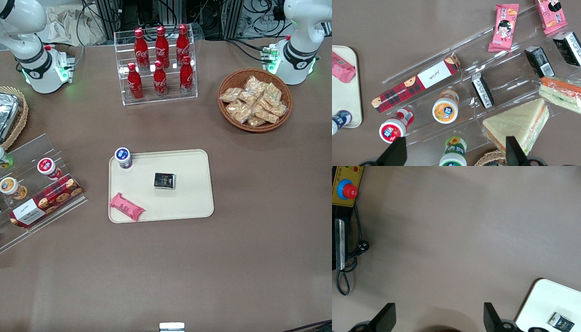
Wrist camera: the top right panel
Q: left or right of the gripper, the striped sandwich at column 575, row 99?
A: Right
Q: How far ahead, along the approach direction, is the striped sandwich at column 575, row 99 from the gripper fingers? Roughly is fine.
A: 0.16 m
